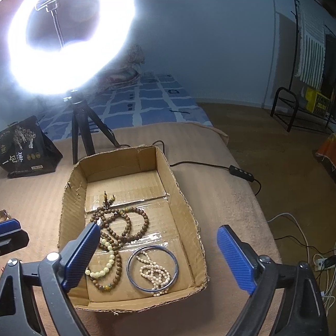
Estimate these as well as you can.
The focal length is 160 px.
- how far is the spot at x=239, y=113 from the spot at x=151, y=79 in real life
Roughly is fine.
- 921 mm
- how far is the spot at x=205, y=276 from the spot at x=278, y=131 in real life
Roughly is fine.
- 1552 mm
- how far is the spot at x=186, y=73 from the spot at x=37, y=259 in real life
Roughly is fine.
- 1701 mm
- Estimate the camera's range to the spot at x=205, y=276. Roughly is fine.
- 138 mm
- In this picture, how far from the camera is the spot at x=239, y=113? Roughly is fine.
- 1453 mm
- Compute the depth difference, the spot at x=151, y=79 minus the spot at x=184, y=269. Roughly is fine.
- 949 mm
